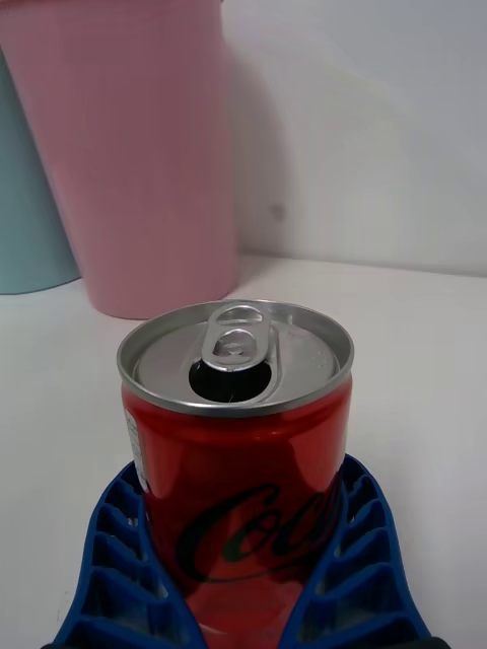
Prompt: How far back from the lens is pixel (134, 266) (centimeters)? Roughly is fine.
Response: I'd say 31 centimeters.

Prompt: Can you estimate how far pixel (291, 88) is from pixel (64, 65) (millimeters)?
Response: 191 millimeters or so.

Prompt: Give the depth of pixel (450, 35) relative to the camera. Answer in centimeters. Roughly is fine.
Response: Maybe 29 centimeters.

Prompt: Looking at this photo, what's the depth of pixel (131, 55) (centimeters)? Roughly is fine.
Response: 24 centimeters from the camera.

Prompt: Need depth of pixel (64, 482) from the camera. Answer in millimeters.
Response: Approximately 207 millimeters.

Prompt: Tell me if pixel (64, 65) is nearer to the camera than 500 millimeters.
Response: yes

